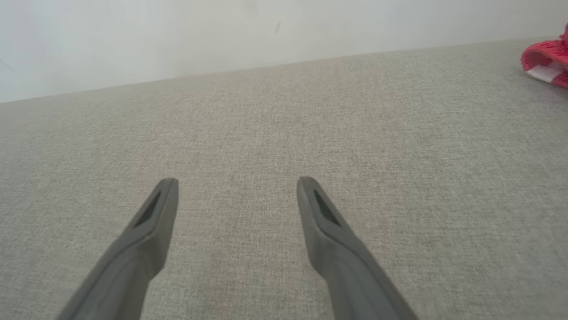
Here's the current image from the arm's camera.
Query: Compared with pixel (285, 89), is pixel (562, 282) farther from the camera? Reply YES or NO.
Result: NO.
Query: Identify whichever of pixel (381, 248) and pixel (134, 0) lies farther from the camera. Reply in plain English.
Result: Of pixel (381, 248) and pixel (134, 0), the one sitting further away is pixel (134, 0).
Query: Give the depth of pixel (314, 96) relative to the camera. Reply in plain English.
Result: The z-distance from the camera to pixel (314, 96) is 0.250 meters.
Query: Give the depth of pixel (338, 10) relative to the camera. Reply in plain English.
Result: Pixel (338, 10) has a depth from the camera of 0.439 meters.
